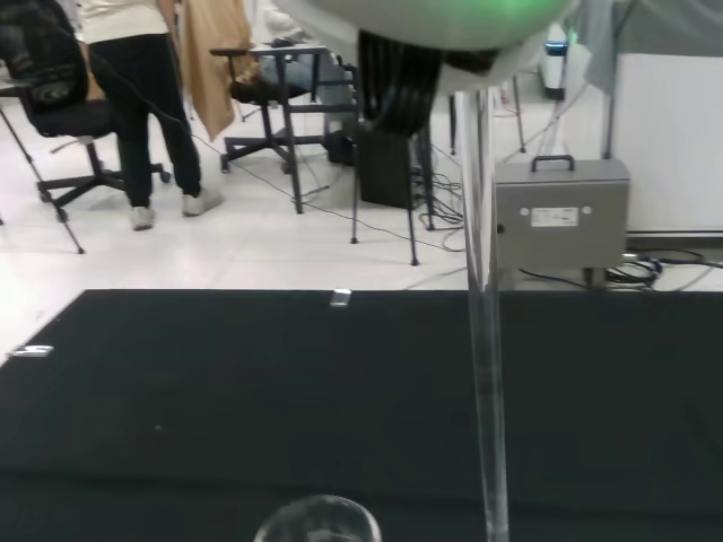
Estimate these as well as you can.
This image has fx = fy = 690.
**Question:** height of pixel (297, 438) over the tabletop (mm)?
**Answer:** 0 millimetres.

